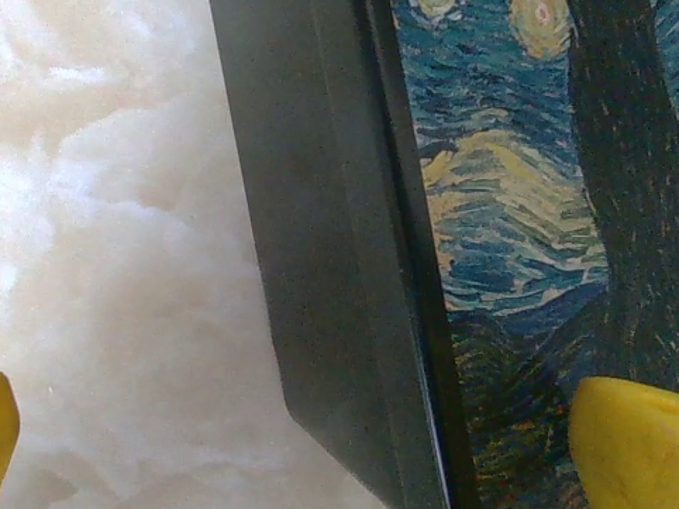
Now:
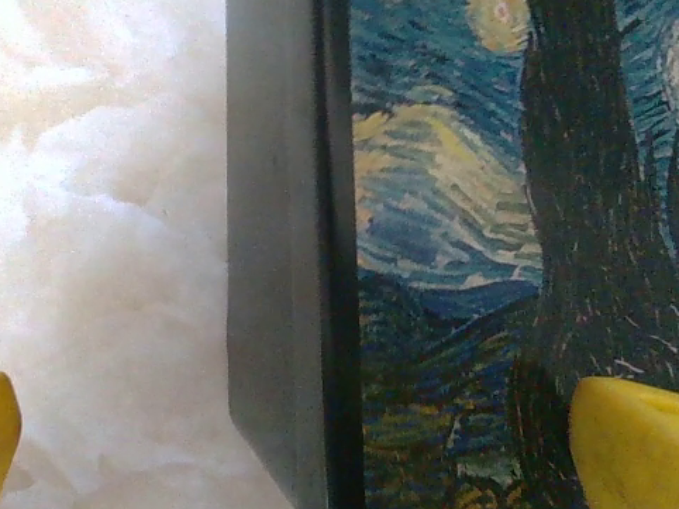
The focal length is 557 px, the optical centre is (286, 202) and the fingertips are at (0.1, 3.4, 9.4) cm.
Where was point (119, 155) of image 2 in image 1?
[143, 159]
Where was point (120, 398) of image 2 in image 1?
[155, 403]
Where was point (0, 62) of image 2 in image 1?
[14, 64]
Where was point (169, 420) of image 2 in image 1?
[204, 422]
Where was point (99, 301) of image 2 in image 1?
[132, 309]
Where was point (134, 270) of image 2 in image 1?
[165, 276]
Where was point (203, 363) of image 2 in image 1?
[236, 363]
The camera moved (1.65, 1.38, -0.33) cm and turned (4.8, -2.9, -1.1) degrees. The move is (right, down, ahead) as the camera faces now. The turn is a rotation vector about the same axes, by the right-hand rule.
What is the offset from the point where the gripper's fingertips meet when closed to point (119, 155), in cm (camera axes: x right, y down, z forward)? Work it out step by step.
In image 1: (143, 159)
Lens distortion: small
With the camera's turn undone = (143, 159) rotated by (-4.8, 2.9, 1.1) degrees = (173, 204)
Shift in x = 173 - 119 = 54 px
Pixels from centre = 173 - 286 = -113 px
Depth = (focal length × move right - pixels from centre × move ahead) / shift = (557 × 1.65 - (-113) × (-0.33)) / 54 = (919.05 - 37.29) / 54 = 881.76 / 54 = 16.3 cm
Right of the camera = (x - centre x) × depth / focal length = (119 - 286) × 16.3 / 557 = -4.9 cm
Down from the camera = (y - centre y) × depth / focal length = (155 - 202) × 16.3 / 557 = -1.4 cm
Offset = (right, down, depth) - fingertips = (-4.9, -1.4, 16.3) - (0.1, 3.4, 9.4) = (-5.0, -4.8, 6.9) cm
Between the fingers? no
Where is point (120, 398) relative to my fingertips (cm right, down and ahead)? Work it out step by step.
In image 1: (155, 403)
Lens distortion: small
With the camera's turn undone = (155, 403) rotated by (-4.8, 2.9, 1.1) degrees = (176, 453)
Shift in x = 176 - 120 = 56 px
Pixels from centre = 176 - 286 = -110 px
Depth = (focal length × move right - pixels from centre × move ahead) / shift = (557 × 1.65 - (-110) × (-0.33)) / 56 = (919.05 - 36.3) / 56 = 882.75 / 56 = 15.8 cm
Right of the camera = (x - centre x) × depth / focal length = (120 - 286) × 15.8 / 557 = -4.7 cm
Down from the camera = (y - centre y) × depth / focal length = (398 - 202) × 15.8 / 557 = 5.6 cm
Offset = (right, down, depth) - fingertips = (-4.7, 5.6, 15.8) - (0.1, 3.4, 9.4) = (-4.8, 2.2, 6.4) cm
Between the fingers? no
